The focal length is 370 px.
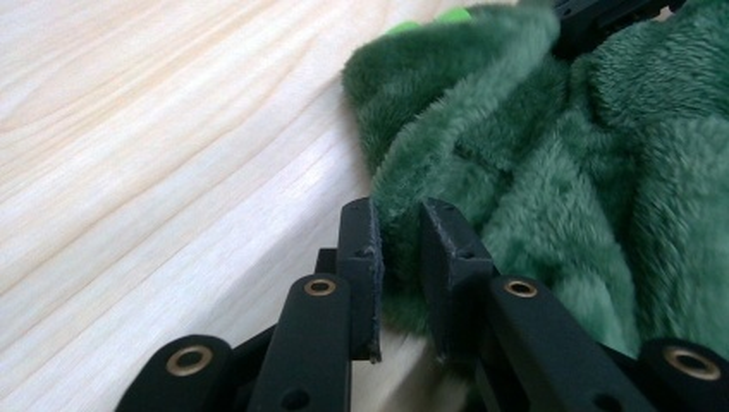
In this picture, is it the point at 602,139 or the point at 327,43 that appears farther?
the point at 327,43

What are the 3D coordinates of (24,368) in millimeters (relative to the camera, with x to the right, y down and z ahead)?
(-92, 44, 101)

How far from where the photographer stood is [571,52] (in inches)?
5.74

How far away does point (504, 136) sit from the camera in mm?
120

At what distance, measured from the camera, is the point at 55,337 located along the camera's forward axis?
10.5cm

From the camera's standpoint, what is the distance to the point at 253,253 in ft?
0.40

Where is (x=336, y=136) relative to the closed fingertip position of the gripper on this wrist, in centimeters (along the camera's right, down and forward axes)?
(-2.1, -3.4, 3.1)

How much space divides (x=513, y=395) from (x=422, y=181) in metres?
0.06

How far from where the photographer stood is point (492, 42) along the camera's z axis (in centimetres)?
12.3

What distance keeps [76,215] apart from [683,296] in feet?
0.56

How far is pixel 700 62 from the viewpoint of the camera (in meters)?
0.10

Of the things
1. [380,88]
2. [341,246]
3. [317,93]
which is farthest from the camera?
[317,93]

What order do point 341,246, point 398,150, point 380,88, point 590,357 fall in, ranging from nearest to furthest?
point 590,357, point 341,246, point 398,150, point 380,88

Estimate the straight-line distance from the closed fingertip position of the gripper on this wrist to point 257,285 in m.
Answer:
0.05

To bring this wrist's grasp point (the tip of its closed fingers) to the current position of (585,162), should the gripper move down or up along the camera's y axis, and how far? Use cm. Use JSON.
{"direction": "up", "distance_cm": 2.0}

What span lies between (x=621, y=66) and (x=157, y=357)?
13.4cm

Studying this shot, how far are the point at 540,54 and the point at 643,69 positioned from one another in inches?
1.44

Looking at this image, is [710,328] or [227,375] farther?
[710,328]

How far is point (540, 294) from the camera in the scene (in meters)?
0.07

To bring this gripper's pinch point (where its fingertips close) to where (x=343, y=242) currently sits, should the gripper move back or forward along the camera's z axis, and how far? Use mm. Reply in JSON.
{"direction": "back", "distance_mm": 31}

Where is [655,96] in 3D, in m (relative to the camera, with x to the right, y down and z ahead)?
(0.077, -0.029, 0.098)

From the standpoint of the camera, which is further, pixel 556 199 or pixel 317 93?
pixel 317 93

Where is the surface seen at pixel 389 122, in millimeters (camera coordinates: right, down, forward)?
(8, -27, 122)

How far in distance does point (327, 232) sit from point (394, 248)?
0.04m

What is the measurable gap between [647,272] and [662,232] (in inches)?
0.40

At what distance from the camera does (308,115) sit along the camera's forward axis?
14.6cm

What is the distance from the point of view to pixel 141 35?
0.15 meters
